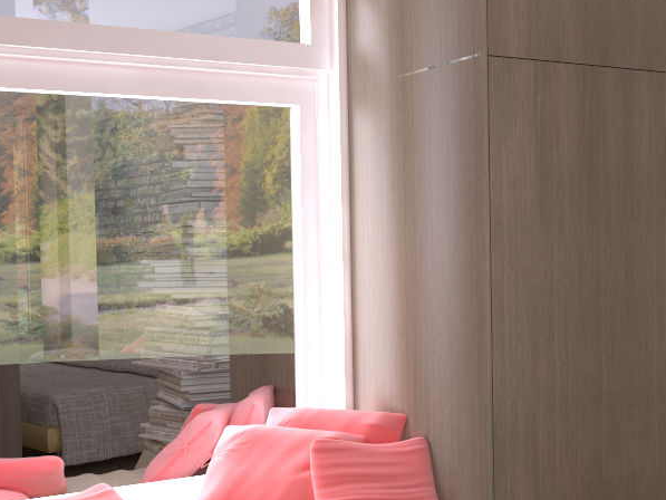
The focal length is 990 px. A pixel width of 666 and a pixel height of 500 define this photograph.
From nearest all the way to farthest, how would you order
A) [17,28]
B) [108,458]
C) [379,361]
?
[17,28] < [108,458] < [379,361]

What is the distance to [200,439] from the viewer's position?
291 cm

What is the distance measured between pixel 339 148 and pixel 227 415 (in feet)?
2.89

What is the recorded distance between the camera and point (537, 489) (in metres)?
2.66

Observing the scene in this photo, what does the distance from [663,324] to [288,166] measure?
1.19m

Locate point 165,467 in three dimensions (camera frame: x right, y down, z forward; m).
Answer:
(-0.49, 0.64, 2.85)

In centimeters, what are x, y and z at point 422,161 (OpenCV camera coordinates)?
(24, -24, 276)

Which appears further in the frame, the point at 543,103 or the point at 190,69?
the point at 190,69

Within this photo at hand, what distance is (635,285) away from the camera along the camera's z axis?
286 cm

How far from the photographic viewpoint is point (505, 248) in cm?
260

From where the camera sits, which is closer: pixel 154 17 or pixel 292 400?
pixel 154 17

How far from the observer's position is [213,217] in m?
2.94

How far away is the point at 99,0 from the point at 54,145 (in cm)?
42

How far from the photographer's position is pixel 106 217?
2.76 metres

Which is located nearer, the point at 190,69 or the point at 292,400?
the point at 190,69

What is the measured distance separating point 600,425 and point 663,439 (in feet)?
0.85

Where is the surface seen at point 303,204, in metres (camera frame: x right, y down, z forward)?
(-0.09, -0.14, 3.09)

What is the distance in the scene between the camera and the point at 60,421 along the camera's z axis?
2.68 meters

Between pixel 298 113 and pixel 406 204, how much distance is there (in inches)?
20.0

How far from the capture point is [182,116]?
2893mm

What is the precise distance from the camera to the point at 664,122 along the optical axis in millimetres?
2932

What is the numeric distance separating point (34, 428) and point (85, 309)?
0.35m

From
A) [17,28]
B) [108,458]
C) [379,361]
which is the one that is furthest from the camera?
[379,361]
